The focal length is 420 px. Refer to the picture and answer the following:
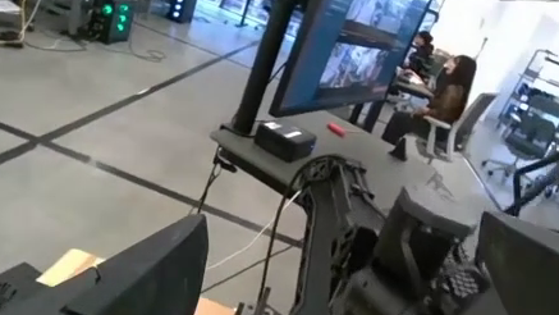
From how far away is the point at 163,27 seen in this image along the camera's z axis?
5.845m

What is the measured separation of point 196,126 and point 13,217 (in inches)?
67.66

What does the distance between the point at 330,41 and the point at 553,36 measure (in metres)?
5.424

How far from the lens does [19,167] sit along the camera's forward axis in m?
2.297

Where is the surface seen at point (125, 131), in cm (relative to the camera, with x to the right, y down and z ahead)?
(-110.0, -18.9, 304.5)

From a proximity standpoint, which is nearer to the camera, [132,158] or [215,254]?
[215,254]

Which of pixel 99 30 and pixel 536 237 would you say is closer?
pixel 536 237

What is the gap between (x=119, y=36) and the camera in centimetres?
474.4

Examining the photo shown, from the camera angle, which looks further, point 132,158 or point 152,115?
point 152,115

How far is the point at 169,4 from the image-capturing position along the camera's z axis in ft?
19.715

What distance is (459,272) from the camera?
29.9 centimetres

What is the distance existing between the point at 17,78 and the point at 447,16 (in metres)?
5.001

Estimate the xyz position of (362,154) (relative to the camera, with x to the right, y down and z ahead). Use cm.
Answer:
(24.0, -0.9, 118.0)

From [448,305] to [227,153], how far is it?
2.433 feet

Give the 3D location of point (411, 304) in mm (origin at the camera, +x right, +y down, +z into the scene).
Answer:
(103, 115, 319)

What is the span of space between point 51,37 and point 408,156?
4122 mm

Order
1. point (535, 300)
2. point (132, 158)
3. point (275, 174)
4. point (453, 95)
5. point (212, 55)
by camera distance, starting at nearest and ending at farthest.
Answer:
point (535, 300), point (275, 174), point (132, 158), point (453, 95), point (212, 55)

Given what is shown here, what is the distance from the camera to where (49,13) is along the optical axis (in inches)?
185.40

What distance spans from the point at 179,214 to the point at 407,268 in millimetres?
2176

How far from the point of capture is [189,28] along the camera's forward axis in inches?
241.21

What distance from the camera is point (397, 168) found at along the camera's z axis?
1183mm

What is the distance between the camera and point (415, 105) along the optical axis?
3569mm

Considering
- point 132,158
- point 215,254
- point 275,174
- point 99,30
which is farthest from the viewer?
point 99,30
